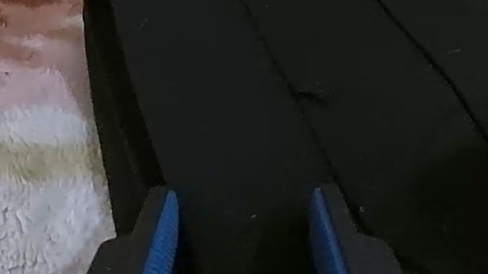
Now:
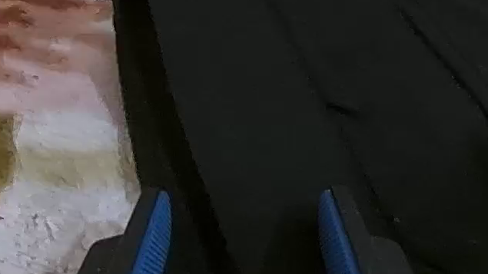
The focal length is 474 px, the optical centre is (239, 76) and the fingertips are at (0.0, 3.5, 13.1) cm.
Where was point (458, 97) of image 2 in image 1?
[430, 76]
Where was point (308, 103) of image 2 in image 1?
[274, 90]
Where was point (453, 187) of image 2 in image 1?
[424, 168]
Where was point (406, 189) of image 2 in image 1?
[373, 171]
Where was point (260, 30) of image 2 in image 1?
[224, 15]
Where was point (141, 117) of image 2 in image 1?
[107, 110]
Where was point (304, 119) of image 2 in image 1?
[267, 102]
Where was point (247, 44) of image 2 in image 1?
[210, 30]
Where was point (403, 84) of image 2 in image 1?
[372, 64]
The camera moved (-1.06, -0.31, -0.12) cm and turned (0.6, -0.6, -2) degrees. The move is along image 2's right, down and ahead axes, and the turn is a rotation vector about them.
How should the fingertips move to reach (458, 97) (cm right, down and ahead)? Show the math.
Match in image 1: (430, 76)
Lens distortion: too large to triangulate
Depth ≈ 16.9 cm
Right of the camera ≈ 8.4 cm
Down from the camera ≈ 0.8 cm
Offset = (right, down, depth) - fingertips = (8.4, 0.8, 16.9) - (0.0, 3.5, 13.1) = (8.4, -2.7, 3.8) cm
Between the fingers? no
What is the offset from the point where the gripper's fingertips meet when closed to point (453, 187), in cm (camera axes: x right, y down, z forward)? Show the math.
Match in image 1: (424, 168)
Lens distortion: too large to triangulate
Depth ≈ 13.9 cm
Right of the camera ≈ 6.9 cm
Down from the camera ≈ 3.6 cm
Offset = (right, down, depth) - fingertips = (6.9, 3.6, 13.9) - (0.0, 3.5, 13.1) = (6.9, 0.1, 0.8) cm
Between the fingers? no
